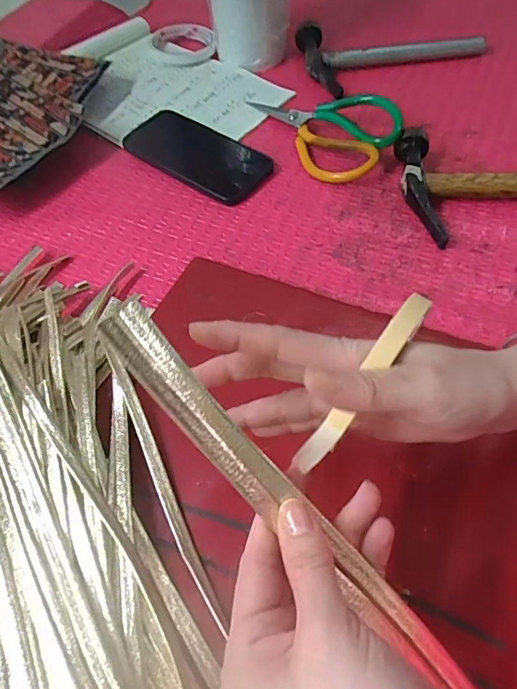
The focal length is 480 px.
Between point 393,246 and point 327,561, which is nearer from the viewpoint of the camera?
point 327,561

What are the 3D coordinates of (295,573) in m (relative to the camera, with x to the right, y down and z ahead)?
(0.014, 0.084, 0.176)

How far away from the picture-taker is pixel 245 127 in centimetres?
55.3

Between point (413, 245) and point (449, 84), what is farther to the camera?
point (449, 84)

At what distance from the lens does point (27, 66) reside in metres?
0.565

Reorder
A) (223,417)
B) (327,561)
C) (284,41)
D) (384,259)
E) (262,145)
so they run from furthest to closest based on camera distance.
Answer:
(284,41)
(262,145)
(384,259)
(223,417)
(327,561)

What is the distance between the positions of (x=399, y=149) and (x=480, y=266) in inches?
6.05

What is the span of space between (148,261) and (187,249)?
38 millimetres

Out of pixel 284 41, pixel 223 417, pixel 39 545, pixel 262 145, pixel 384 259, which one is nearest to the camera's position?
pixel 223 417

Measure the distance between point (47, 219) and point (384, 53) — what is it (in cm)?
43.1

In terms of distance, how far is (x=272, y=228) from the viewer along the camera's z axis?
0.460 metres

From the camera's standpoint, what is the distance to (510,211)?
0.448m

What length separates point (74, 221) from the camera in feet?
1.578

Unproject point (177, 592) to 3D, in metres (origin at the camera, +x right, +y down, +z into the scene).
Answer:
(-0.046, 0.142, 0.273)

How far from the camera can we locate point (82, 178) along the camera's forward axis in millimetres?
523

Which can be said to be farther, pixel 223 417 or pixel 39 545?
pixel 39 545

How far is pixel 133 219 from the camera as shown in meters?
0.479

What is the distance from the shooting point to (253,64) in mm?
611

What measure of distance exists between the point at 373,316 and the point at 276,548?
0.759ft

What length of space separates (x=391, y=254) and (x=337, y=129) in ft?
0.553

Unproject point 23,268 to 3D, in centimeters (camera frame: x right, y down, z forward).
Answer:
(-21.6, -7.0, 44.0)

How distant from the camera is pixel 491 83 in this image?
1.841 ft

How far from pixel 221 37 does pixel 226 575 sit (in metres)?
0.620
